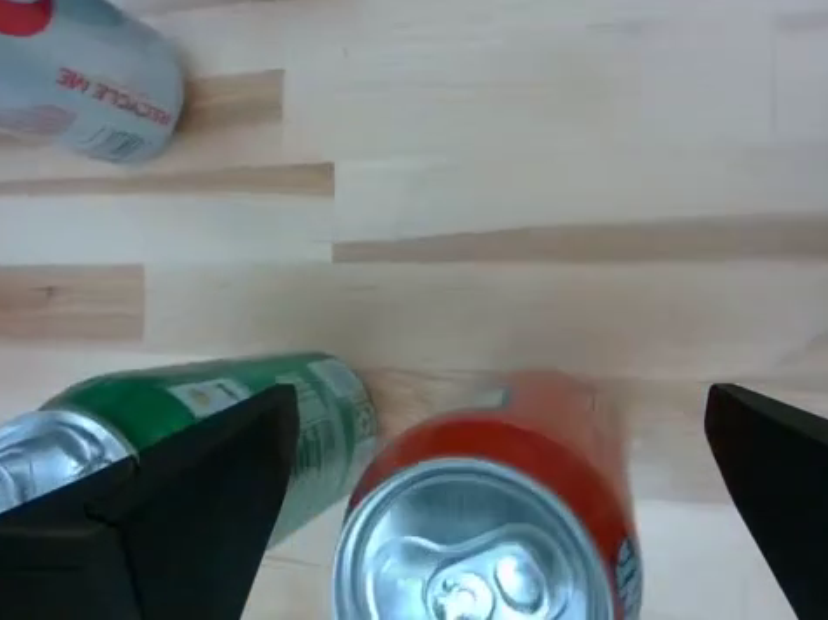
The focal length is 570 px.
How much do the fingers need to go left or right to get in line with the orange strawberry can at column 488, row 514?
Answer:
0.003 m left
How far above or below the gripper's pointing line does the orange strawberry can at column 488, row 514 sit in the in-hand camera?
Answer:
0.014 m down
